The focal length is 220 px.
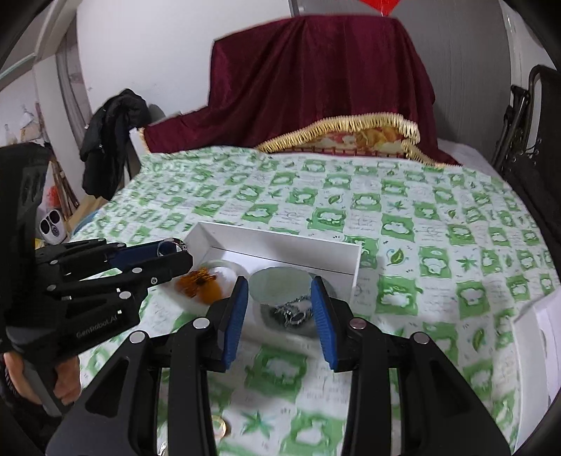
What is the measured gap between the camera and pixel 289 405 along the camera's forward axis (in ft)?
0.409

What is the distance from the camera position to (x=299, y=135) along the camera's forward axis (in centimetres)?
40.5

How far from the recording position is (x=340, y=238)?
24.2 centimetres

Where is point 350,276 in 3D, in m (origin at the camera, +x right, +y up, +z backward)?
(0.071, -0.046, -0.204)

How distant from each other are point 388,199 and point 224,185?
0.280m

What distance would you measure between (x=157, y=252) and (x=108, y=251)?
0.146ft

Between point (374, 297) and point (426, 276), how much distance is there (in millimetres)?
65

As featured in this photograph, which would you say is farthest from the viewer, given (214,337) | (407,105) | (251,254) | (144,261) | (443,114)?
(443,114)

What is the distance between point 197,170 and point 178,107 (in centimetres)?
61.4

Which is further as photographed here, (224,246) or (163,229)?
(163,229)

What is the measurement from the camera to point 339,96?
0.322 meters

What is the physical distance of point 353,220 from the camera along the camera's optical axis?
0.260 m

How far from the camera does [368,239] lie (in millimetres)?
233

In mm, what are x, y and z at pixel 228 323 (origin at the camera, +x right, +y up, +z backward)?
(-19, -35, -74)

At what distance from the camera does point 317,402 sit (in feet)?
0.405

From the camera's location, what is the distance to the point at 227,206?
1.075 feet

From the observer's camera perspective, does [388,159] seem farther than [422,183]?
Yes

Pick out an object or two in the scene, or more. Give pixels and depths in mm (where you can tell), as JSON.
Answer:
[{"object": "pale translucent disc", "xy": [281, 288]}, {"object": "box", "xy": [281, 245], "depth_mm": 214}]
